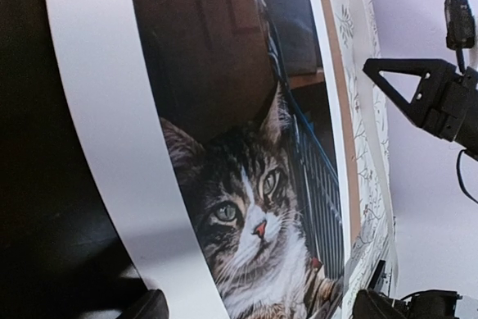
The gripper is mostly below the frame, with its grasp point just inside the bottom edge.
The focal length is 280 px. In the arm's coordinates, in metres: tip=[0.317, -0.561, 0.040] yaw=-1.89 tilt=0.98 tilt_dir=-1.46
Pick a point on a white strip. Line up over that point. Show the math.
White strip: pixel (90, 4)
Spot straight below the gripper: (200, 280)
Offset right in the image ≈ -0.045 m
Offset up in the image ≈ 0.104 m
Image right, in the arm's axes = (cos(yaw), sin(yaw)) = (cos(-1.89), sin(-1.89)) = (-0.314, -0.949)
Image up, in the arm's axes = (-sin(yaw), cos(yaw)) = (0.949, -0.314)
Move = offset right × image right + offset up × image up = -0.045 × (-0.314, -0.949) + 0.104 × (0.949, -0.314) = (0.113, 0.010) m
Goal = tip + move = (0.317, -0.561) + (0.113, 0.010) = (0.430, -0.551) m
Distance to move = √(0.113² + 0.010²) = 0.113 m
Lined up to begin with (within 0.02 m)? 0.113 ≥ 0.02, so no
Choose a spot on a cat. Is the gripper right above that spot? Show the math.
Cat: pixel (235, 180)
Spot straight below the gripper: (200, 280)
Offset right in the image ≈ 0.024 m
Offset up in the image ≈ 0.041 m
Image right, in the arm's axes = (cos(yaw), sin(yaw)) = (cos(-1.89), sin(-1.89)) = (-0.314, -0.949)
Image up, in the arm's axes = (-sin(yaw), cos(yaw)) = (0.949, -0.314)
Move = offset right × image right + offset up × image up = 0.024 × (-0.314, -0.949) + 0.041 × (0.949, -0.314) = (0.031, -0.036) m
Goal = tip + move = (0.317, -0.561) + (0.031, -0.036) = (0.348, -0.597) m
Distance to move = √(0.031² + (-0.036)²) = 0.048 m
Lined up (within 0.02 m)? 0.048 ≥ 0.02, so no
